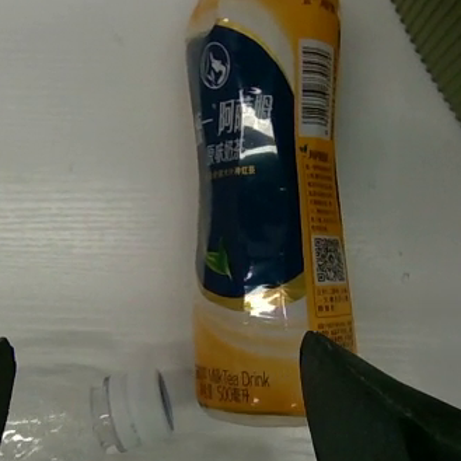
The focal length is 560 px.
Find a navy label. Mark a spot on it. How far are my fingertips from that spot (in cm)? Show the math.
Where the fingertips would meet: at (155, 350), depth ≈ 14.9 cm
Navy label: at (243, 95), depth ≈ 20.4 cm
Forward = object depth − fingertip depth = 20.4 − 14.9 = 5.5 cm
Right of the fingertips ≈ 3.0 cm
Down from the fingertips ≈ -8.7 cm
Total distance = √(forward² + right² + down²) = √(5.5² + 3.0² + (-8.7)²) = 10.7 cm
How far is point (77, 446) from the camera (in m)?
0.26
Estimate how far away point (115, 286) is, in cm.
26.5
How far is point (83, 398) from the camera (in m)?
0.26
